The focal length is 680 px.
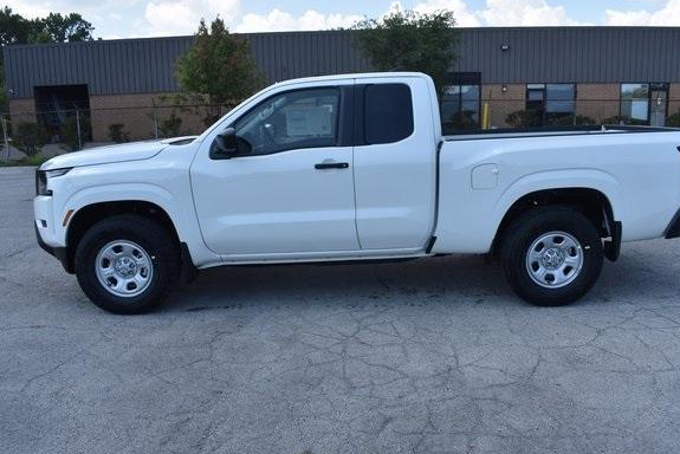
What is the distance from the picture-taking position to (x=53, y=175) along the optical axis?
588 cm

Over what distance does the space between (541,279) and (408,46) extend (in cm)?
2258

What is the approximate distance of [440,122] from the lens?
5859 millimetres

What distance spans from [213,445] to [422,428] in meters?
1.15

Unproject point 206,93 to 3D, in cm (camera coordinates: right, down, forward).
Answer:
(-507, -505, 2610)

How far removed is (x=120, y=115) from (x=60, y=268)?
30065 millimetres

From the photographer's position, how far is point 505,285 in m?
6.63

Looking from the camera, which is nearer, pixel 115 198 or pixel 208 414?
pixel 208 414

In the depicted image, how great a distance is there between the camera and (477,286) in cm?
658

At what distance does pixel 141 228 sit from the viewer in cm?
583

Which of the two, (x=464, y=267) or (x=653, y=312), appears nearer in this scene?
(x=653, y=312)

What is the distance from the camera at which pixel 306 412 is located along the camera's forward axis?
4.04m

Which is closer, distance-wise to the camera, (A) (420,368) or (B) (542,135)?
(A) (420,368)

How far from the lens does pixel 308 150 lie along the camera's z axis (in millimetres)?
5693

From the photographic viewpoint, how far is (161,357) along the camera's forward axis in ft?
16.3

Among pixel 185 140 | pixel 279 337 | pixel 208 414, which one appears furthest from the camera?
pixel 185 140

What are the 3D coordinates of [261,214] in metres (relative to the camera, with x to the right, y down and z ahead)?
(-0.65, -0.10, 5.73)

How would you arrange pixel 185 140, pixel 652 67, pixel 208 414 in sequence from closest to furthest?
pixel 208 414 → pixel 185 140 → pixel 652 67

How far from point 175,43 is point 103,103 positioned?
5223 mm

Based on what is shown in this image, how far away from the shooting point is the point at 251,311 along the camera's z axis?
601 cm

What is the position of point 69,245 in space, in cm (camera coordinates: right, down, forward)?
(-236, 16, 599)

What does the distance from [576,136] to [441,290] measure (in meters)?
1.86

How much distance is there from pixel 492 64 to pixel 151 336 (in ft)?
102
